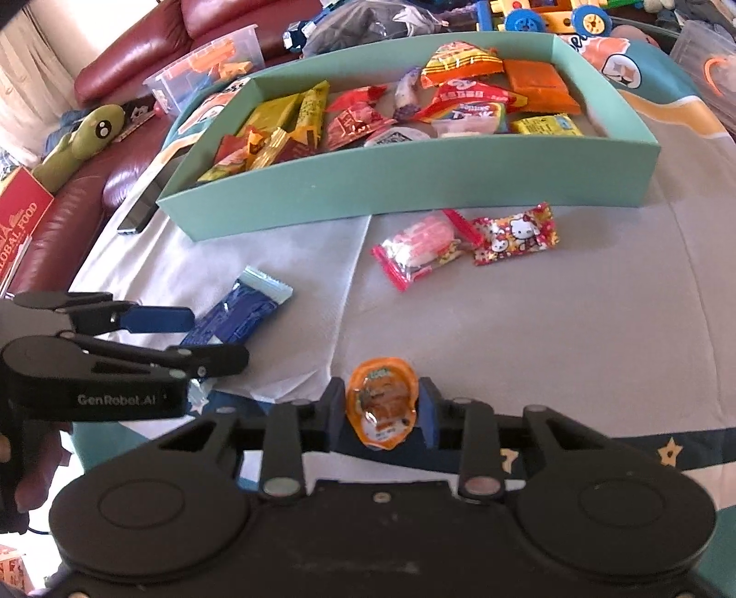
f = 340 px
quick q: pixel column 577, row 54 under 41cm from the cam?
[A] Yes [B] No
A
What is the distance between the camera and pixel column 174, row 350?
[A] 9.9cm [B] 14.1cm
B
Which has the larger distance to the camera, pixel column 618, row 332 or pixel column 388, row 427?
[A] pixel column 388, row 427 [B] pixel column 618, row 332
B
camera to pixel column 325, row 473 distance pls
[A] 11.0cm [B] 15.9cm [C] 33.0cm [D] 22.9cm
B
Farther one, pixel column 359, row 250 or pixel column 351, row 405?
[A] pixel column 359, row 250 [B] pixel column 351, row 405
A
